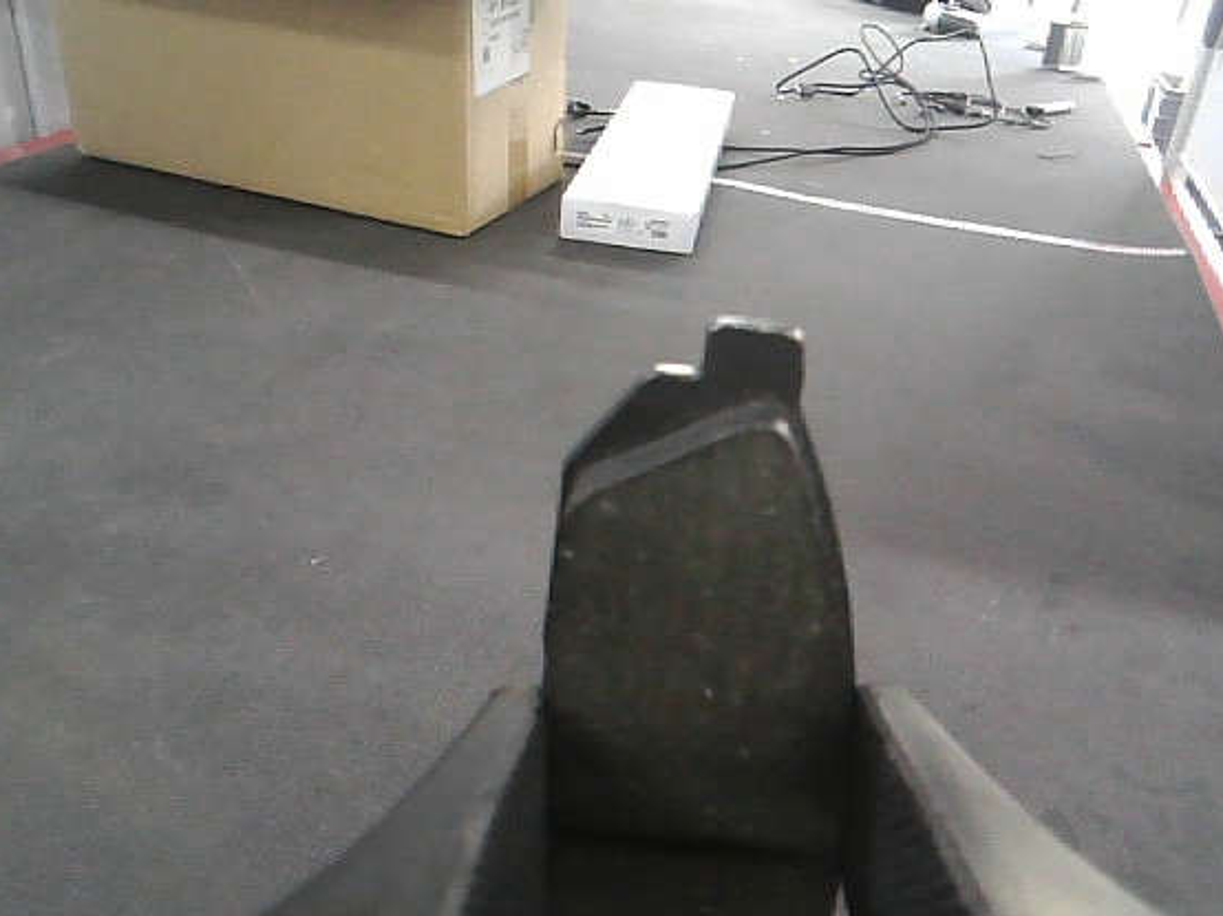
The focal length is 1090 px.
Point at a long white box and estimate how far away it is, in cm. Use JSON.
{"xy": [647, 168], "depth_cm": 118.6}
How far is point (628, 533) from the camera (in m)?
0.120
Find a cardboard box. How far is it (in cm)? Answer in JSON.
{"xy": [305, 113], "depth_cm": 105.8}
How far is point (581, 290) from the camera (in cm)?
100.0
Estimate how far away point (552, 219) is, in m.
1.156
